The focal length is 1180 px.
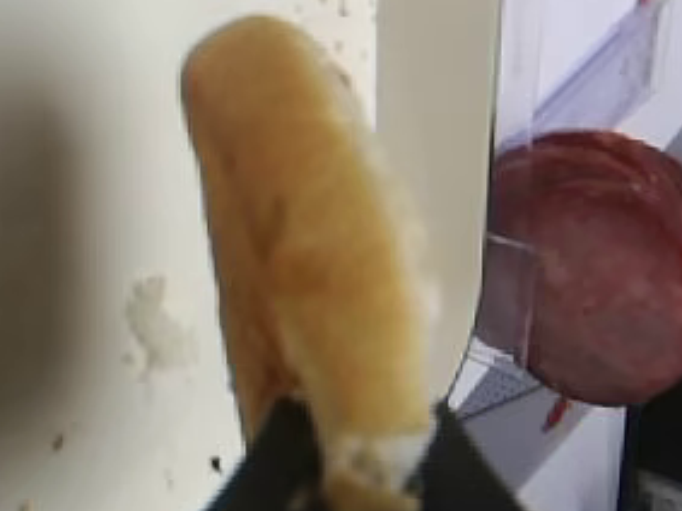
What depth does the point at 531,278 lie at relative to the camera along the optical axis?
11.17 inches

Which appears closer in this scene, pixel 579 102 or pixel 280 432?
pixel 280 432

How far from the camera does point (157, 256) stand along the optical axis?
0.649 feet

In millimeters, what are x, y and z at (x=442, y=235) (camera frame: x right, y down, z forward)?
(23, -5, 267)

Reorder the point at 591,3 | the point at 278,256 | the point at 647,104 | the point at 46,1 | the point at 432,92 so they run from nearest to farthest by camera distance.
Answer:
the point at 278,256
the point at 46,1
the point at 432,92
the point at 591,3
the point at 647,104

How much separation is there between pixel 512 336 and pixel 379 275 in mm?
199

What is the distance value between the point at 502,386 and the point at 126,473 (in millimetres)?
245

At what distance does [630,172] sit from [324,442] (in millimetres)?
192

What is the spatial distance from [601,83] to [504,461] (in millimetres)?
150

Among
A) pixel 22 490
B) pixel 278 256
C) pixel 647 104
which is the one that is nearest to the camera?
pixel 278 256

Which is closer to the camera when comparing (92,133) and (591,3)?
(92,133)

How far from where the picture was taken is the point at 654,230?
0.268m

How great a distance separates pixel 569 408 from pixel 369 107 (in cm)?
22.2

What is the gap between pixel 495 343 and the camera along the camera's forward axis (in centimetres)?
29.7

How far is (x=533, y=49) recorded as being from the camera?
0.247 m

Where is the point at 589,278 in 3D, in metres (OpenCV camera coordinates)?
(0.058, 0.005, 0.275)

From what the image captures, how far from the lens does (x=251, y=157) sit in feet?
0.353

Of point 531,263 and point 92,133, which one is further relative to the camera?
point 531,263

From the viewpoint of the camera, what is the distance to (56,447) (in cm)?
19.0

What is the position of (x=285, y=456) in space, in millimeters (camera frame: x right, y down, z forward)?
(-5, 17, 103)

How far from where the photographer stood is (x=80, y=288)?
18.2 cm

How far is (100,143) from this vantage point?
176mm

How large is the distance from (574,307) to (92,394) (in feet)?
0.425
